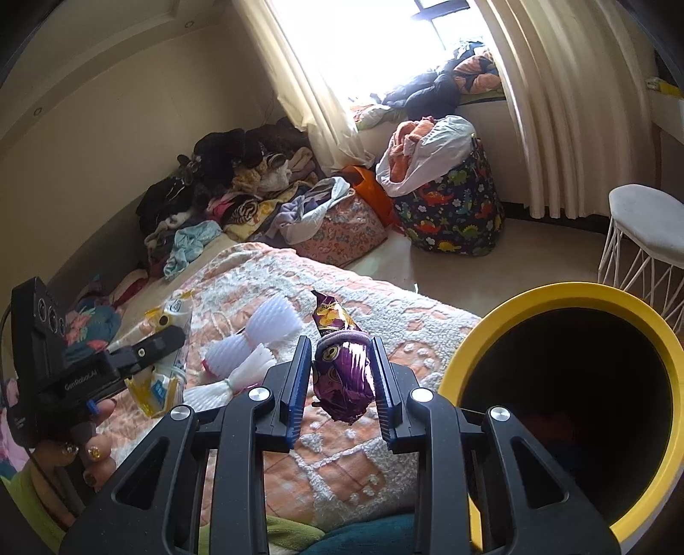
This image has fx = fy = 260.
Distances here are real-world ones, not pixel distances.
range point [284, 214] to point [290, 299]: 107 cm.
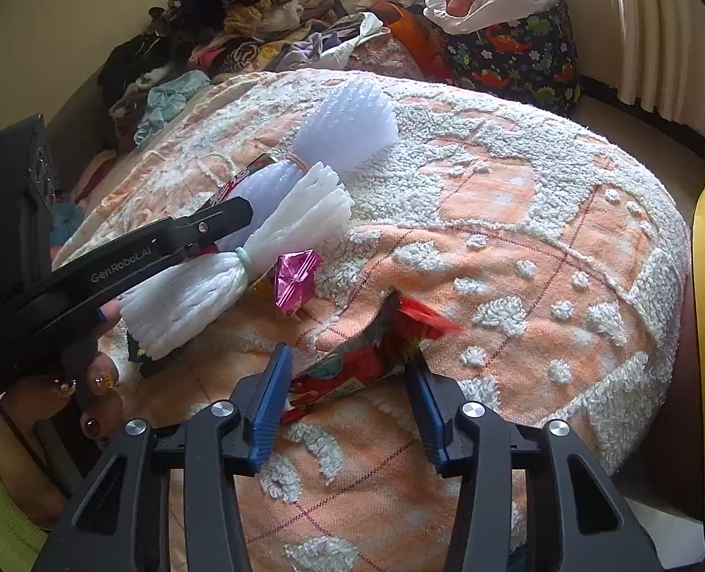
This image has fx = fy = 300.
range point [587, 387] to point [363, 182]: 17 cm.
